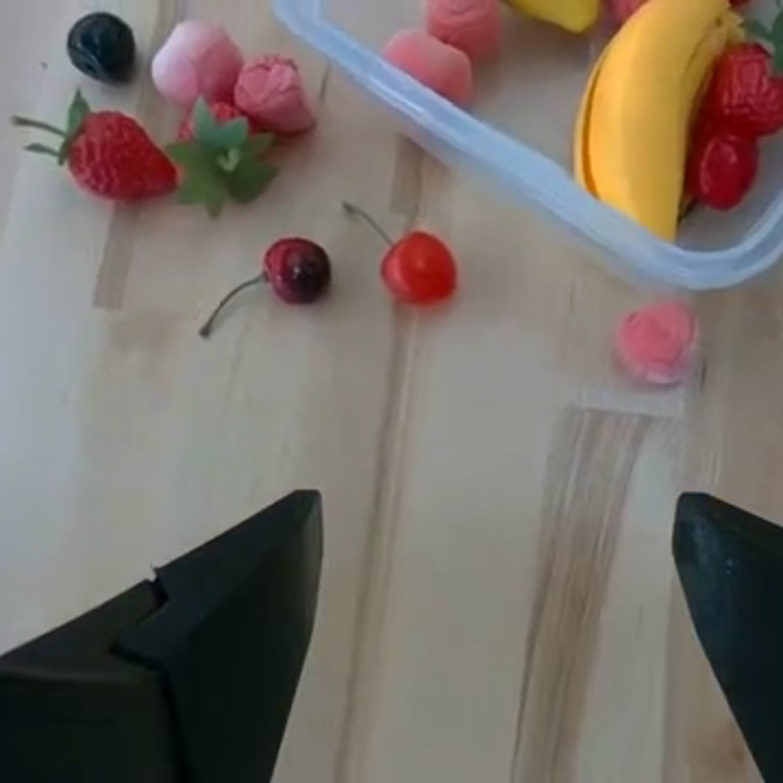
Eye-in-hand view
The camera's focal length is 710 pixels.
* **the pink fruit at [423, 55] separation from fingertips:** 7.4 in.
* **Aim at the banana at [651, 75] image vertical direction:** Up.
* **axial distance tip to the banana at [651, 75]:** 5.8 in.
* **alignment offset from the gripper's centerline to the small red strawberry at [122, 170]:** Left: 4.9 in / up: 1.8 in.
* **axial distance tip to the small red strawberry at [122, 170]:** 6.6 in.
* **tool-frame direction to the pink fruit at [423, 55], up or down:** Up.
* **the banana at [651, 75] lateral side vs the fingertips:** Right.
